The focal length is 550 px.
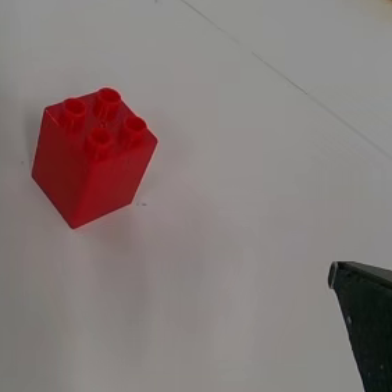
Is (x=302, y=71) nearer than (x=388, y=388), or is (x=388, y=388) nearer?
(x=388, y=388)

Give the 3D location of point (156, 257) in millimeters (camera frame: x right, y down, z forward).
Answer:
(-17, 26, 230)

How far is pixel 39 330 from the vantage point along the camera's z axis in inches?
7.43

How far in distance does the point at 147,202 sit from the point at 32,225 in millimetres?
55

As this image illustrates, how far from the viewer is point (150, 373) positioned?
19.4 centimetres

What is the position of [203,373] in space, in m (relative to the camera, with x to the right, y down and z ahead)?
(0.003, 0.065, 0.201)

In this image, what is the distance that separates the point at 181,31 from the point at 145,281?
189mm

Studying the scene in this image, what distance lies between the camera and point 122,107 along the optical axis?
0.214 metres

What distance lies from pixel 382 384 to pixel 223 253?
156mm

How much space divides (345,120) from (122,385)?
0.746ft

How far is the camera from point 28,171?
23.4 centimetres

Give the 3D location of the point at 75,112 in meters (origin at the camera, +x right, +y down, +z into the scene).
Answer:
(-0.045, -0.031, 0.202)

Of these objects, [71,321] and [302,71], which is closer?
[71,321]

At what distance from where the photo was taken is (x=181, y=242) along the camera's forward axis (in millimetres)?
240

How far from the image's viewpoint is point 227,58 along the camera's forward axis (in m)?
0.348

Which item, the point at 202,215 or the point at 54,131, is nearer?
the point at 54,131

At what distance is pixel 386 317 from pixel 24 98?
0.708 feet

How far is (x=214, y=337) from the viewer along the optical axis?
21.3 cm

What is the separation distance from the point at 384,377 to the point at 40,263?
0.150 m

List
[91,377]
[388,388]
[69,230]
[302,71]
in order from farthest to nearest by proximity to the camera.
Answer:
[302,71], [69,230], [91,377], [388,388]

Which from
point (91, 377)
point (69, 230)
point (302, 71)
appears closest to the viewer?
point (91, 377)

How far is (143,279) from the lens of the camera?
221 millimetres

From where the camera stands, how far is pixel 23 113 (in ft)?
0.833
